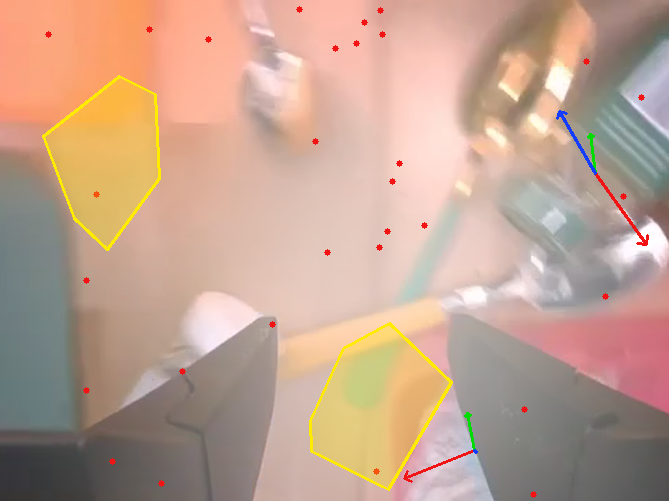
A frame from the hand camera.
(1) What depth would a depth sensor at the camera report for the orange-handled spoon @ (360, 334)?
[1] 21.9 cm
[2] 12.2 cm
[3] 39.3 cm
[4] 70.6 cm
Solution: 1
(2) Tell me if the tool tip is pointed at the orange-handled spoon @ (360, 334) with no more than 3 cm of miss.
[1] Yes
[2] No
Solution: 2
